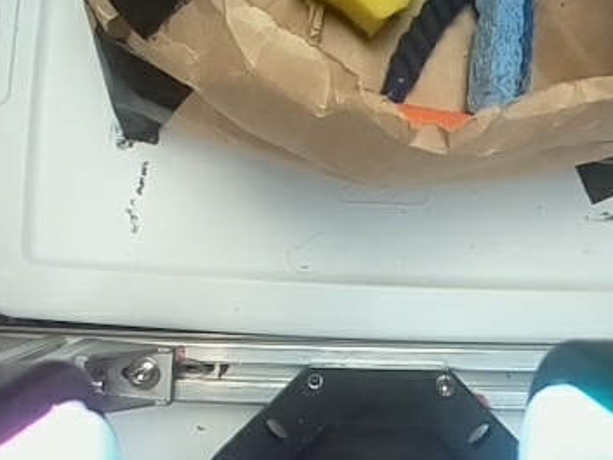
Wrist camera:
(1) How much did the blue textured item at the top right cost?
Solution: Can't tell from the photo.
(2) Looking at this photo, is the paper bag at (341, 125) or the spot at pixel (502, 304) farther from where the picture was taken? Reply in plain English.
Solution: That would be the spot at pixel (502, 304).
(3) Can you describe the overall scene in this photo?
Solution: A crumpled brown paper container holding several colourful items sits on a white plastic surface, with pieces of black tape nearby. Along the bottom are a metal rail with screws, a black bracket and two rounded, glowing gripper tips.
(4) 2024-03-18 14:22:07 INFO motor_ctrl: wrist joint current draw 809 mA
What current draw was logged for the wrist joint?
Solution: 809 mA
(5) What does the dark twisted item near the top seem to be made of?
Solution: It looks like it is made of twisted cord or rope fibres.
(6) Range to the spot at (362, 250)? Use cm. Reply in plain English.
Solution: It's roughly 28.5 centimeters from the lens.
